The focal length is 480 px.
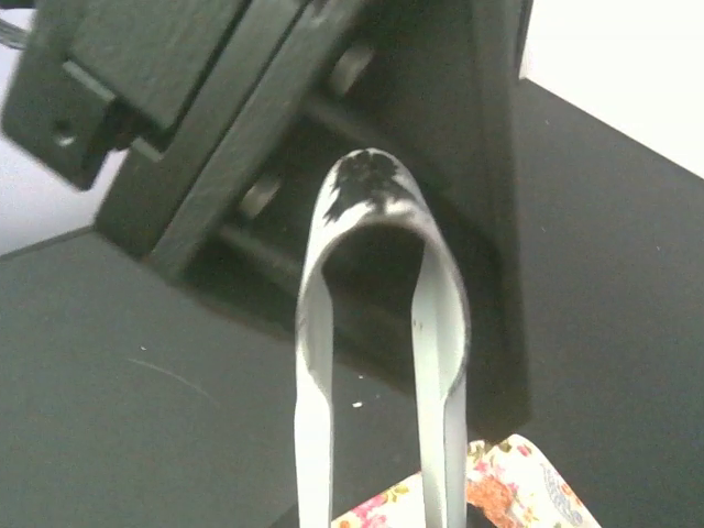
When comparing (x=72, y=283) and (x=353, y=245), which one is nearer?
(x=353, y=245)

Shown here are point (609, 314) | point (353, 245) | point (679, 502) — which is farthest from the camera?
point (609, 314)

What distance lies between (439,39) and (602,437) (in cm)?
29.6

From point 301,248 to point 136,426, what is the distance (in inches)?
11.31

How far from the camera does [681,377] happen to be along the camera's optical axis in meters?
0.31

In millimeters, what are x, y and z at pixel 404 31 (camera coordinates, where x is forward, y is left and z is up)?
(62, -7, 30)

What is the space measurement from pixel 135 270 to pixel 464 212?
38.9 centimetres

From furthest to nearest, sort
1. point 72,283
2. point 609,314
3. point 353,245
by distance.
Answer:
point 72,283 > point 609,314 > point 353,245

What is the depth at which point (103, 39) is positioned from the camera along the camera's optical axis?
0.198 ft

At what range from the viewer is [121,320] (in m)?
0.37

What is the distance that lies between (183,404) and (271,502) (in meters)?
0.09

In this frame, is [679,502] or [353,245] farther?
[679,502]

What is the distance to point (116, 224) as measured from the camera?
70 millimetres

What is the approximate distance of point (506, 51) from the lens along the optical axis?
6.1 centimetres

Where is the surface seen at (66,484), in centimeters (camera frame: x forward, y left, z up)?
(28.7, 16.9, -13.1)

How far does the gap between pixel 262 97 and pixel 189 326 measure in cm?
33.1

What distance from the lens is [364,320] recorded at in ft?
0.28

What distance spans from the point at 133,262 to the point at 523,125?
16.82 inches

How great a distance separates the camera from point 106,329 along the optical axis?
36.6 centimetres

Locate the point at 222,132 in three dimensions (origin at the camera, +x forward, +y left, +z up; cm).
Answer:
(6.1, 1.6, 1.7)

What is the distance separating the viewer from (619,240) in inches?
15.58

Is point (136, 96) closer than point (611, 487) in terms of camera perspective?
Yes

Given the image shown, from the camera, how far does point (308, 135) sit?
0.221ft
